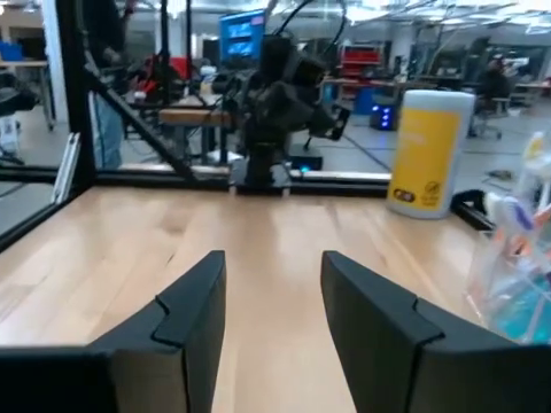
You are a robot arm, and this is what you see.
pixel (327, 149) minus pixel (528, 314) depth (cm) = 455.0
pixel (67, 260) or pixel (518, 122) farther away = pixel (518, 122)
distance between pixel (518, 122) and pixel (381, 319) (cm) = 605.1
pixel (222, 47)–pixel (451, 93) distance (cm) = 316.1
lens-to-pixel (222, 47) distance (cm) = 340.2
depth order pixel (451, 93) vs pixel (381, 319) - farther = pixel (451, 93)
